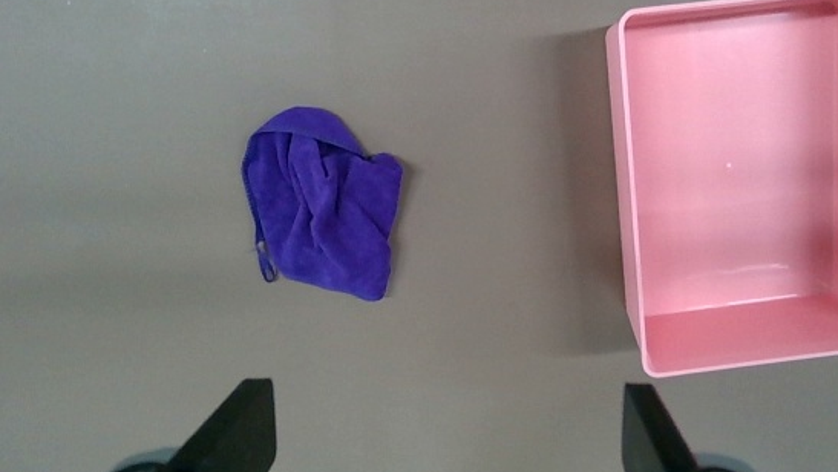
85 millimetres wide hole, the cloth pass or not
no
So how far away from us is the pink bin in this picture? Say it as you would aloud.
five hundred seventy-two millimetres
